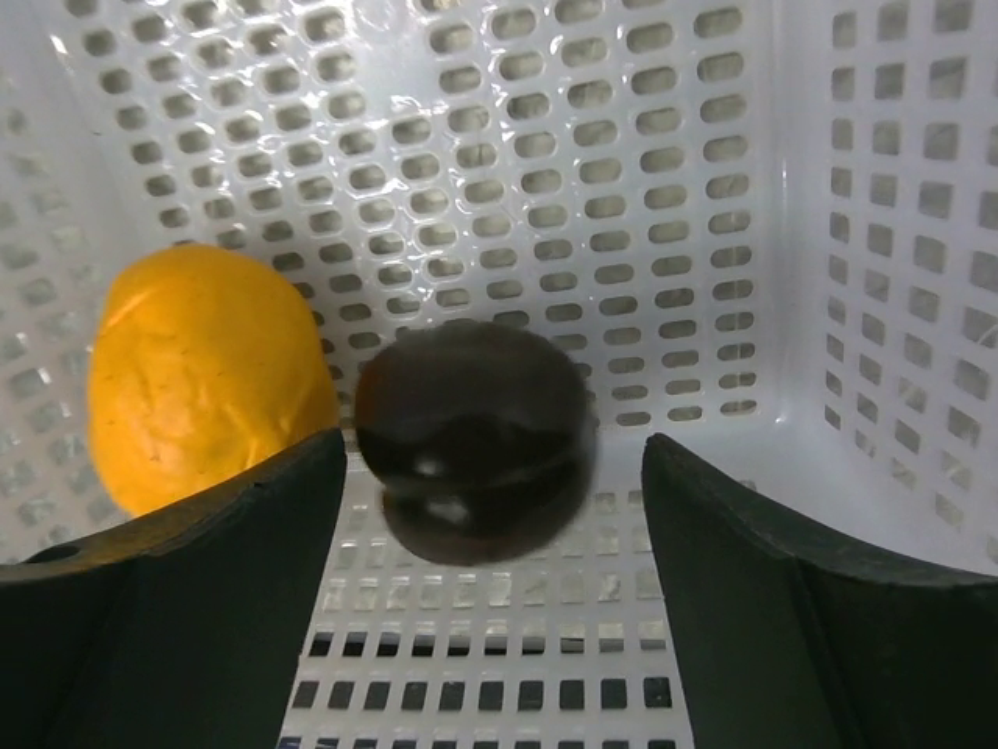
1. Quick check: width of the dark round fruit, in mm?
55 mm
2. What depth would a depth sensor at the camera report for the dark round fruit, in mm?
134 mm
